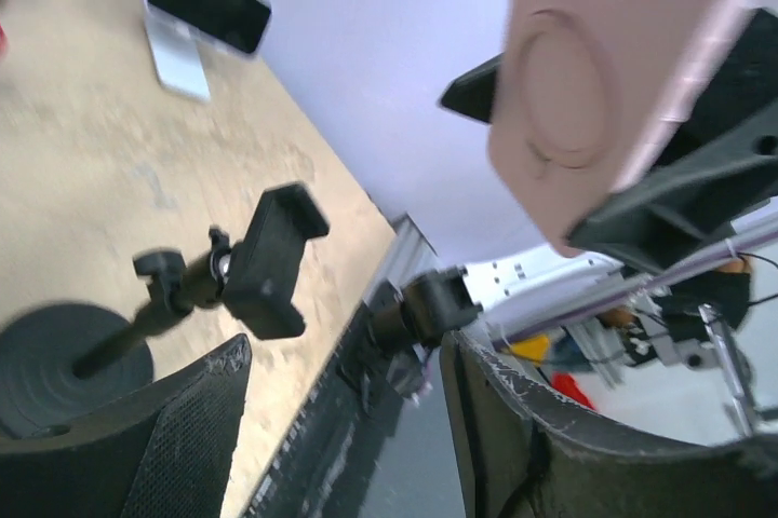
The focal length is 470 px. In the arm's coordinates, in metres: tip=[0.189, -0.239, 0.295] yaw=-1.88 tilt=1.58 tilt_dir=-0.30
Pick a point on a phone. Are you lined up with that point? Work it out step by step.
Phone: pixel (609, 64)
Spot straight below the gripper: (53, 513)
Error right in the picture ~ 0.008 m
Error up in the picture ~ 0.057 m
Picture right, in the arm's axes = (cos(yaw), sin(yaw)) = (cos(-1.88), sin(-1.88)) = (-0.304, -0.953)
Picture up, in the arm's axes = (-sin(yaw), cos(yaw)) = (0.953, -0.304)
Move = error right * picture right + error up * picture up = 0.008 * (-0.304, -0.953) + 0.057 * (0.953, -0.304) = (0.052, -0.025) m
New position = tip + move = (0.189, -0.239) + (0.052, -0.025) = (0.241, -0.264) m
Length of the move = sqrt(0.052**2 + (-0.025)**2) = 0.058 m
Lined up (within 0.02 m)? 0.058 >= 0.02, so no
